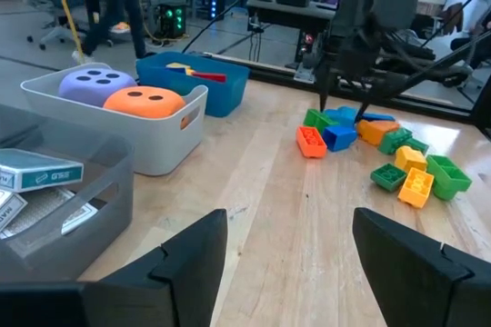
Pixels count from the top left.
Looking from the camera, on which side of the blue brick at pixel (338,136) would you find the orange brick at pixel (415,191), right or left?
Right
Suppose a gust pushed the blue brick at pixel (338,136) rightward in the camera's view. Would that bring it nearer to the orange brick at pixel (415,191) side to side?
Yes
